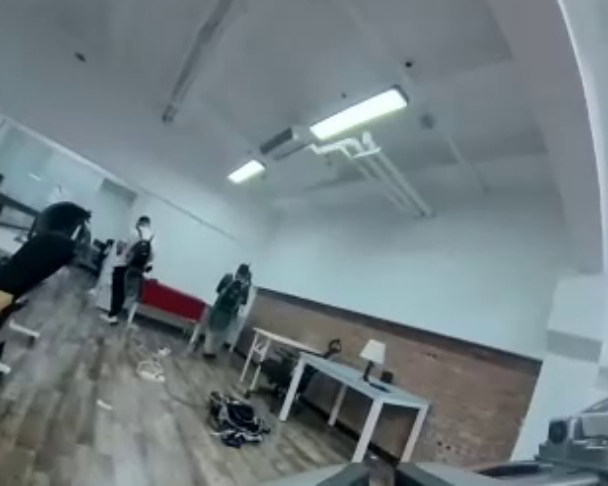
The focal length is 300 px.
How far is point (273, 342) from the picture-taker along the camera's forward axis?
3742mm

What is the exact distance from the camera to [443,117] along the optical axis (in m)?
2.70

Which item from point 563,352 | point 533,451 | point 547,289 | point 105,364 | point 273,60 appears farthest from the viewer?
point 273,60

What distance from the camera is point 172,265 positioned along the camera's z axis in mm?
5495

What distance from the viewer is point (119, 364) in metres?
2.62

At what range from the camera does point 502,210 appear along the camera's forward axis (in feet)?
8.88

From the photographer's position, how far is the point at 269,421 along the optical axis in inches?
101.30

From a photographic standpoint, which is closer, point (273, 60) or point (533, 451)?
point (533, 451)

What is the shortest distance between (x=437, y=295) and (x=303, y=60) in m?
2.81

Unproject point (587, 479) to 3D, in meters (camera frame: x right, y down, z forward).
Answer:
(0.154, 0.125, 0.083)

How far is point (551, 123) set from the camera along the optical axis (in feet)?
3.28

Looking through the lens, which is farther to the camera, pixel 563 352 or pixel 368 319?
pixel 368 319

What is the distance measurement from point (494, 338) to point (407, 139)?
87.63 inches

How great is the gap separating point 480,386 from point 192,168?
229.43 inches

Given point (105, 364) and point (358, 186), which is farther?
point (358, 186)

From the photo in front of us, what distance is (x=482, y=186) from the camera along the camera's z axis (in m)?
2.90

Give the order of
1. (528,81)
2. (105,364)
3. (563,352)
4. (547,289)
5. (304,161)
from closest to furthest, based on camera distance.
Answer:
(528,81)
(563,352)
(547,289)
(105,364)
(304,161)

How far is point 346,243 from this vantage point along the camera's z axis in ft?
14.37

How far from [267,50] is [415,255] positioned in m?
2.78

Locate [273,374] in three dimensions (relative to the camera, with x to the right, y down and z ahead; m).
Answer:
(-0.390, 1.452, 3.193)

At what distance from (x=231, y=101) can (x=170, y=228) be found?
254.0 centimetres

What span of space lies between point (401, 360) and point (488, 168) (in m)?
2.26

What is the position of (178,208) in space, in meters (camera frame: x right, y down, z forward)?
(-2.294, -0.677, 5.643)
